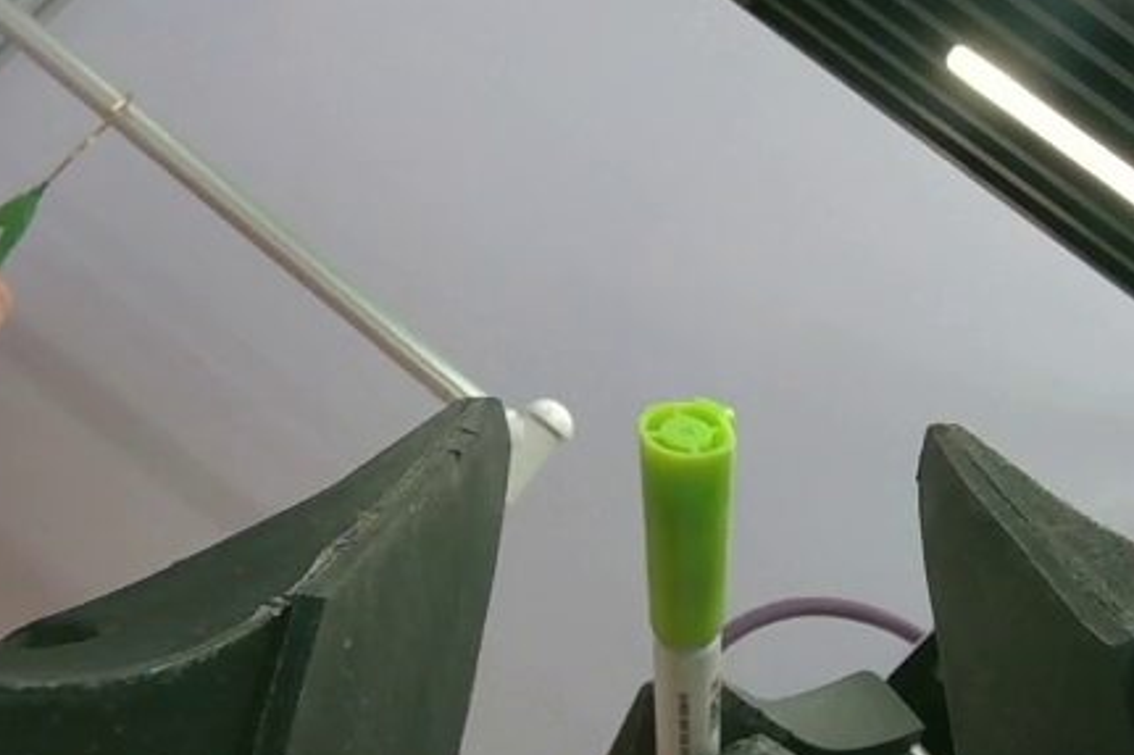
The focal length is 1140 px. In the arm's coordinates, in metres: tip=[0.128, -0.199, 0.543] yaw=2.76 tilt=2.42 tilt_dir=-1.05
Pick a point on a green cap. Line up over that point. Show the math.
Green cap: pixel (690, 424)
Where the gripper would land: (649, 522)
Error right in the image: about -0.001 m
Error up in the image: about -0.012 m (measured parallel to the ground, though from here the point appears above the landing spot)
Image right, in the arm's axes = (cos(yaw), sin(yaw)) = (cos(2.76), sin(2.76)) = (-0.928, 0.372)
Image up, in the arm's axes = (-sin(yaw), cos(yaw)) = (-0.372, -0.928)
Move = error right * image right + error up * image up = -0.001 * (-0.928, 0.372) + (-0.012) * (-0.372, -0.928) = (0.005, 0.011) m
New position = tip + move = (0.128, -0.199) + (0.005, 0.011) = (0.133, -0.188) m
Length of the move = sqrt(0.005^2 + 0.011^2) = 0.012 m
Lined up before moving (within 0.02 m)? 0.012 < 0.02, so yes
